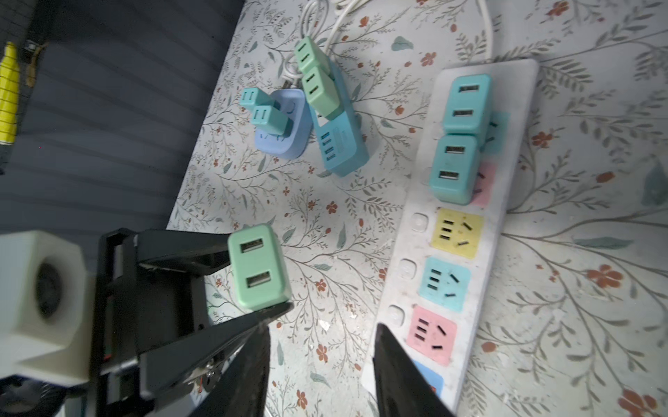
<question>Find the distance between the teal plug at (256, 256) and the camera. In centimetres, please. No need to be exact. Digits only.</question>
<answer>13</answer>
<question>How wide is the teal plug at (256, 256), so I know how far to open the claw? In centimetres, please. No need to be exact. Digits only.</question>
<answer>3</answer>
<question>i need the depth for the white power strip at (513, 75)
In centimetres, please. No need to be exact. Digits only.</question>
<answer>19</answer>
